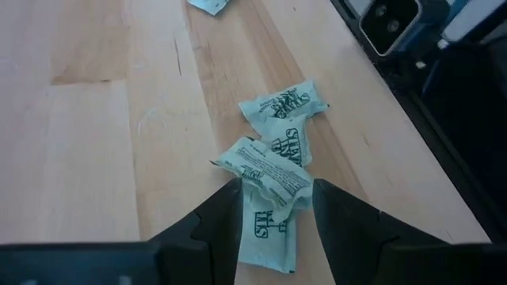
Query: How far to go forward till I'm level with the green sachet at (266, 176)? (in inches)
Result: 0.6 inches
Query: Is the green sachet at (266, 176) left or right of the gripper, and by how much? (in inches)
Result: 0.2 inches to the left
